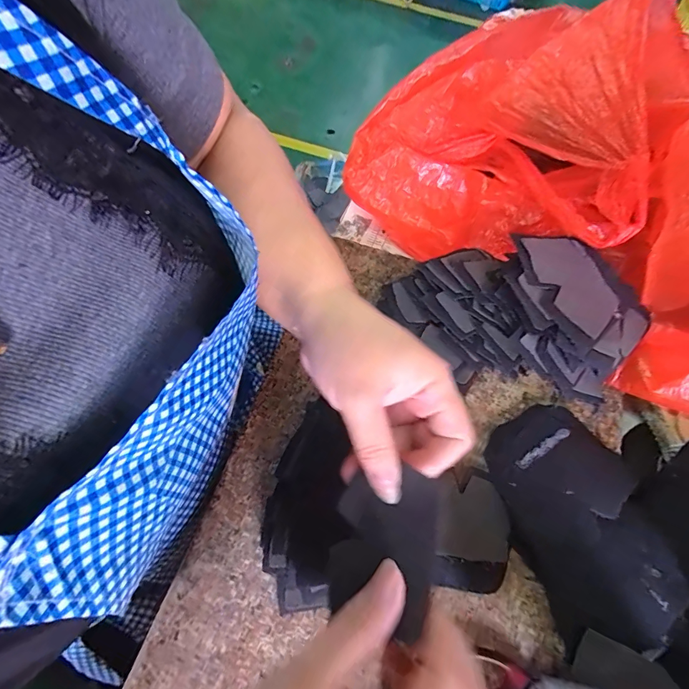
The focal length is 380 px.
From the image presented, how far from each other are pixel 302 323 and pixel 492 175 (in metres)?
0.275

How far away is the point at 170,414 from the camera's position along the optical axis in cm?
15.9

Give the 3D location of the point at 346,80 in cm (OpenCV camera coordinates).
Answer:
(0.7, -119.6, 173.5)

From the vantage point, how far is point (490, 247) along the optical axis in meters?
0.377

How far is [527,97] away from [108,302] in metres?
0.335

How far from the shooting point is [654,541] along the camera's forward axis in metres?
0.268

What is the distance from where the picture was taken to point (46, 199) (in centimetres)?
14.3

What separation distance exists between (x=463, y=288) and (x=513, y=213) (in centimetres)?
10.3

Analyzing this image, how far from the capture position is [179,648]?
0.255m

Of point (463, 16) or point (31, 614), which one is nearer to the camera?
point (31, 614)

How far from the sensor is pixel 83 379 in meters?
0.147

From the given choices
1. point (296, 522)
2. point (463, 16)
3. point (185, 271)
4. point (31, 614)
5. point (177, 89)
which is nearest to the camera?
point (31, 614)

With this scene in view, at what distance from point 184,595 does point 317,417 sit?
0.152 meters

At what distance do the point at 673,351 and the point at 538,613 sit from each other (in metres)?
0.224

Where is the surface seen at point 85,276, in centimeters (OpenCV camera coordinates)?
(-10.4, -2.7, 15.4)

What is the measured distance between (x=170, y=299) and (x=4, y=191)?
6.7cm

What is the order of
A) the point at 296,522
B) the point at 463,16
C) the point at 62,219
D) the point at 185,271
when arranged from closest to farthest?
the point at 62,219 < the point at 185,271 < the point at 296,522 < the point at 463,16

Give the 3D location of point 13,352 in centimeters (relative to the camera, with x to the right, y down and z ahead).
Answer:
(-12.1, 0.3, 14.0)

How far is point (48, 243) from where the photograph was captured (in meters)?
0.145

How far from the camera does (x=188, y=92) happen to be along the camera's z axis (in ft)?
0.753

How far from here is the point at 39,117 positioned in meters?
0.141

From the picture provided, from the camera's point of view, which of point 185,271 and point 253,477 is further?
point 253,477

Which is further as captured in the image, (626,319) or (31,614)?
(626,319)
